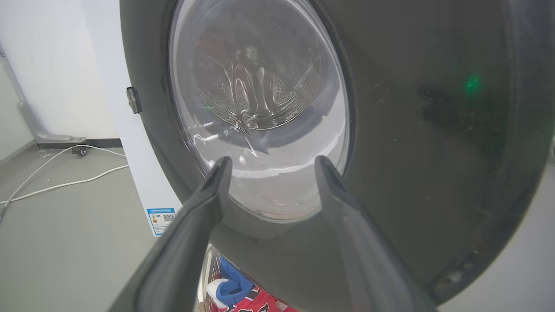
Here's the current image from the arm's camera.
farther object (the spot at pixel x=141, y=160 | the spot at pixel x=44, y=46)	The spot at pixel x=44, y=46.
the spot at pixel x=76, y=177 camera range	33.8 in.
estimated depth of the spot at pixel x=113, y=182	33.5 in.
distance from camera to the spot at pixel x=122, y=193	31.4 in.
the spot at pixel x=49, y=17 z distance from camera	28.7 in.
d(the spot at pixel x=76, y=177, the spot at pixel x=49, y=17)	24.6 in.
direct distance the spot at pixel x=141, y=160–the spot at pixel x=220, y=301	13.3 in.
the spot at pixel x=220, y=301 depth value	14.4 in.
